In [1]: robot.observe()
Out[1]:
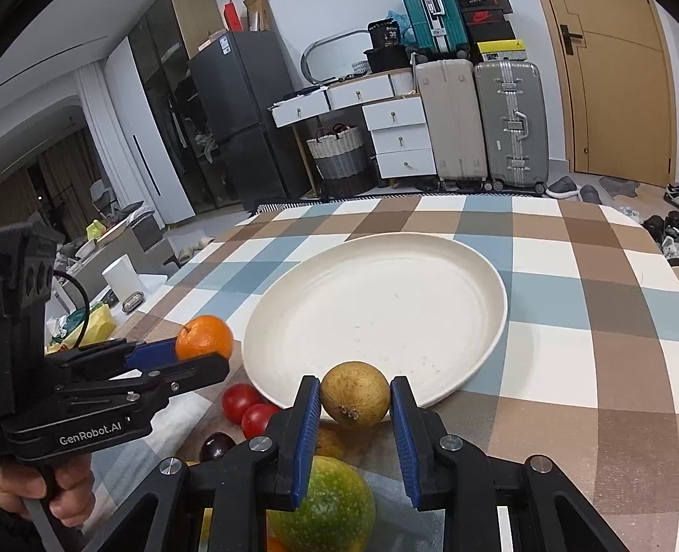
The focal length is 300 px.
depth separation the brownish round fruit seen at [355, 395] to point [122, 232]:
1.03 meters.
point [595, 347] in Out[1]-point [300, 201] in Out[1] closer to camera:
Point [595, 347] in Out[1].
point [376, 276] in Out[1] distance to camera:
0.28 meters.
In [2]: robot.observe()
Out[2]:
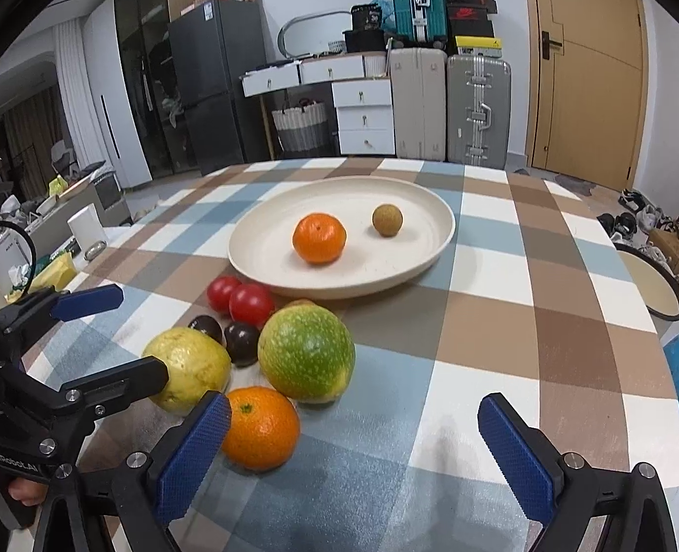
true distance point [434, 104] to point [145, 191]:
2.81 meters.
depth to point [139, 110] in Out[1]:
2.25 meters.
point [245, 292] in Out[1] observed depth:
0.34 meters.
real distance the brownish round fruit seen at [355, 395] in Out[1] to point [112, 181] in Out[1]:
3.93 meters.
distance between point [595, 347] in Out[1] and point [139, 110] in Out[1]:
3.55 meters.
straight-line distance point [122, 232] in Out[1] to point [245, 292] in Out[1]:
1.22 meters.
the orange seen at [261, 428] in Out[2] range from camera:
0.11 meters.
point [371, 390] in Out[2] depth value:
0.15 meters.
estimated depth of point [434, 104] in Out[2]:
1.42 meters.
